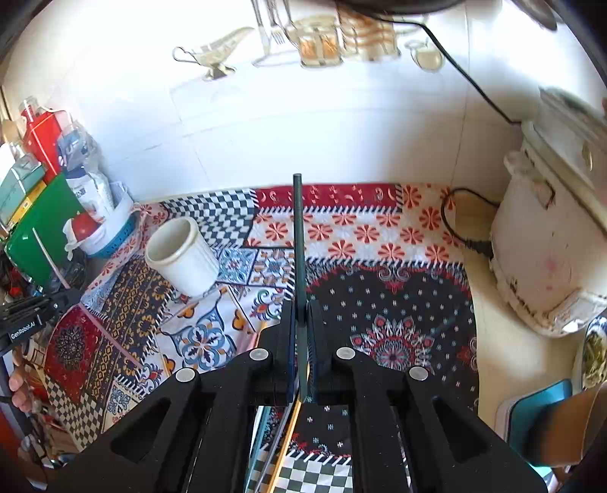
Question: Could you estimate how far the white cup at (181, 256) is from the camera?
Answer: 27.2 cm.

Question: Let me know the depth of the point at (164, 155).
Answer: 37.9 cm.

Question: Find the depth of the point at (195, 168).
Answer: 39.9 cm.

